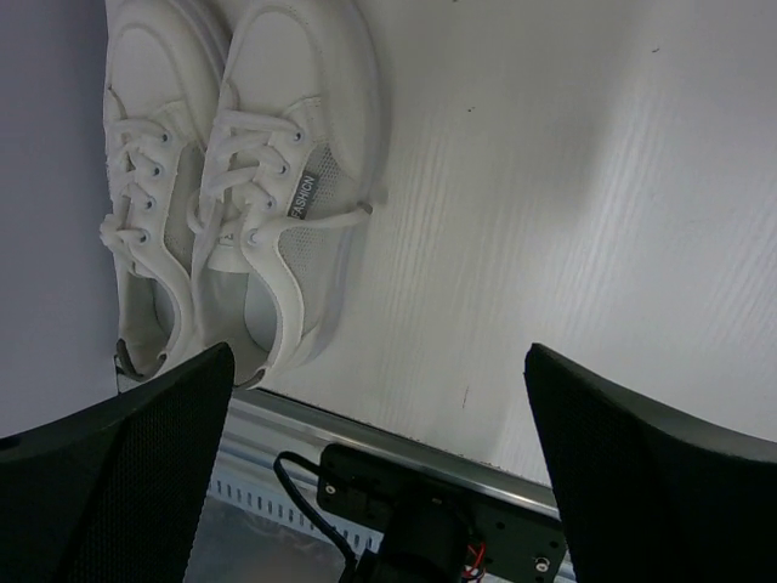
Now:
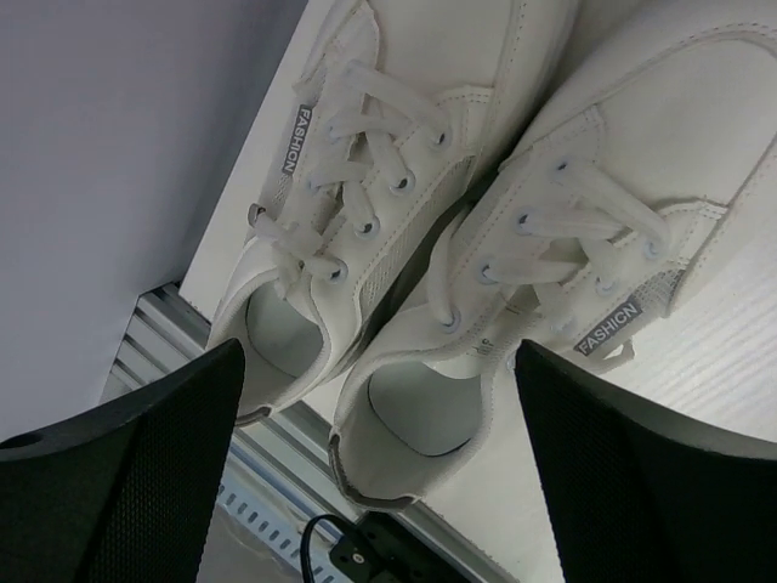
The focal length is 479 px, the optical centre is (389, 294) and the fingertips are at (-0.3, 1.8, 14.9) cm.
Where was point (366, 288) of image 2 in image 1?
[168, 241]
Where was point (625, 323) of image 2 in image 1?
[314, 189]
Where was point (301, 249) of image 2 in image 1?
[112, 228]
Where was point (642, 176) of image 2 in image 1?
[263, 102]
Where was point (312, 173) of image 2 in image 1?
[117, 190]
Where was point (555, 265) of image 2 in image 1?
[240, 171]
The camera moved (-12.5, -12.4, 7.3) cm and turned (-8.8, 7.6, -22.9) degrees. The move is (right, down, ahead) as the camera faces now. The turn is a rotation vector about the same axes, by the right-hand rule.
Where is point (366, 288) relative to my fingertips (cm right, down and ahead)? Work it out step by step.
Same point in image 1: (168, 241)
Lens distortion: small
With the camera's turn undone = (168, 241) rotated by (8.8, -7.6, 22.9) degrees = (134, 53)
Parallax in y = 53 − 288 = -235 px
Pixels from centre = 53 − 294 = -241 px
Depth = (focal length × move down − pixels from centre × move ahead) / parallax = (479 × (-12.4) − (-241) × 7.3) / (-235) = (-5939.6 − (-1759.3)) / (-235) = -4180.3 / (-235) = 17.8 cm
Right of the camera = (x − centre x) × depth / focal length = (366 − 389) × 17.8 / 479 = -0.9 cm
Down from the camera = (y − centre y) × depth / focal length = (288 − 294) × 17.8 / 479 = -0.2 cm
From the fingertips = (right, down, depth) − fingertips = (-0.9, -0.2, 17.8) − (-0.3, 1.8, 14.9) = (-0.6, -2.0, 2.9) cm
Between the fingers? no
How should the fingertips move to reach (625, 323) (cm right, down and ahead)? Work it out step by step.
Same point in image 1: (314, 189)
Lens distortion: small
With the camera's turn undone = (314, 189) rotated by (8.8, -7.6, 22.9) degrees = (309, 71)
Parallax in x = 309 − 625 = -316 px
Pixels from centre = 309 − 389 = -80 px
Depth = (focal length × move right − pixels from centre × move ahead) / parallax = (479 × (-12.5) − (-80) × 7.3) / (-316) = (-5987.5 − (-584)) / (-316) = -5403.5 / (-316) = 17.1 cm
Right of the camera = (x − centre x) × depth / focal length = (625 − 389) × 17.1 / 479 = 8.4 cm
Down from the camera = (y − centre y) × depth / focal length = (323 − 294) × 17.1 / 479 = 1.0 cm
From the fingertips = (right, down, depth) − fingertips = (8.4, 1.0, 17.1) − (-0.3, 1.8, 14.9) = (8.7, -0.8, 2.2) cm
Between the fingers? no
